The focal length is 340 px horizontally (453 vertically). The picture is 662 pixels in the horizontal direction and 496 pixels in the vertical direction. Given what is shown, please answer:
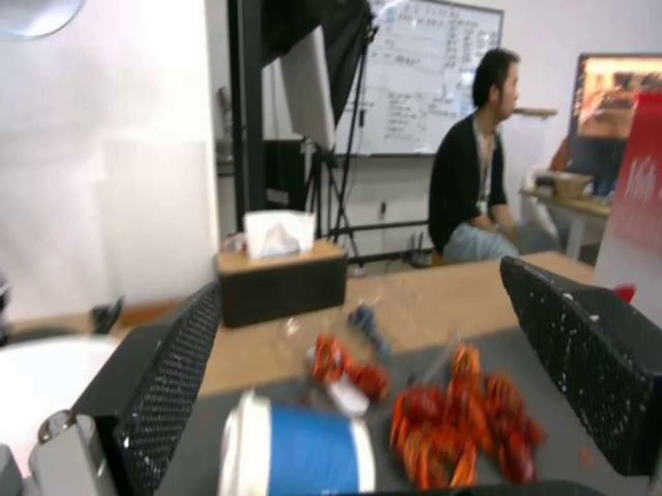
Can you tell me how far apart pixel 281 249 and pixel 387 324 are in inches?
8.50

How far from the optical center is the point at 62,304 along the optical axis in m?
0.57

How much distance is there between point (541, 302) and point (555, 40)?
12.442ft

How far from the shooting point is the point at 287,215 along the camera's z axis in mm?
624

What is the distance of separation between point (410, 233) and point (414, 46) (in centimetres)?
121.7

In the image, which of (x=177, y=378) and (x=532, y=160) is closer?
(x=177, y=378)

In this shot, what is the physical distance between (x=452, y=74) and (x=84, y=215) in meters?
2.74

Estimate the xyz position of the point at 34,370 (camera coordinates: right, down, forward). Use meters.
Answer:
(-0.287, 0.087, 0.322)

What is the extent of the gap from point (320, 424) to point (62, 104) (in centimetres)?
54.0

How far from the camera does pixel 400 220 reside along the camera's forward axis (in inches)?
121.93

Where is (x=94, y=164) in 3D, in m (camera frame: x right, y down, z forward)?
(-0.386, -0.107, 0.542)

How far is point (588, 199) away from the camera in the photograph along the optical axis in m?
1.51

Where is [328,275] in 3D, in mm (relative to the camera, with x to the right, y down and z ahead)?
(-4, 33, 610)

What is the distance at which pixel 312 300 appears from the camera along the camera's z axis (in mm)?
606

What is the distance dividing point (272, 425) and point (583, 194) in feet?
5.96

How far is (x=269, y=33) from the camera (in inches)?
39.01

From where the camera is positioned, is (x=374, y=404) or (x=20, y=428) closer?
(x=20, y=428)

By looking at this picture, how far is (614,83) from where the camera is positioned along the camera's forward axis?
52.20 inches

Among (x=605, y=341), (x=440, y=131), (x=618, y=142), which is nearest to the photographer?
(x=605, y=341)

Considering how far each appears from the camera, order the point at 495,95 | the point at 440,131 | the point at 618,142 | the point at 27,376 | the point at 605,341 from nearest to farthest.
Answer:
the point at 605,341
the point at 27,376
the point at 618,142
the point at 495,95
the point at 440,131

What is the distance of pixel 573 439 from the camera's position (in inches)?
15.07

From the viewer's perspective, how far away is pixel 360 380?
16.86 inches

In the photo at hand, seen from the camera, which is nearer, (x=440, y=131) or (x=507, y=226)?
(x=507, y=226)
